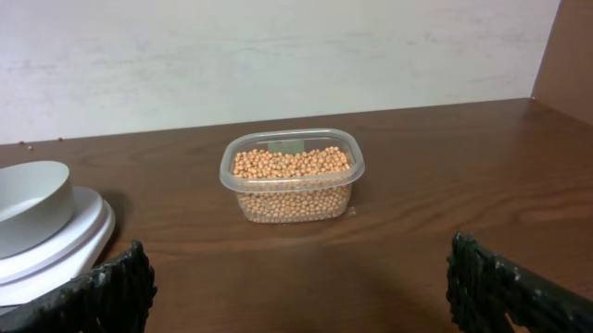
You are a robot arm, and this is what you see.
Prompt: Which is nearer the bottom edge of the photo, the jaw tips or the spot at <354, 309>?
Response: the spot at <354, 309>

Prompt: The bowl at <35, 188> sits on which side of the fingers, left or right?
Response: left

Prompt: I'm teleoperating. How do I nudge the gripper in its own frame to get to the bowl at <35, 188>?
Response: left: 11.8 inches, down: 3.8 inches, forward: 9.0 inches

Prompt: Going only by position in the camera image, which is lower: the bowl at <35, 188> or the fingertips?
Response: the fingertips

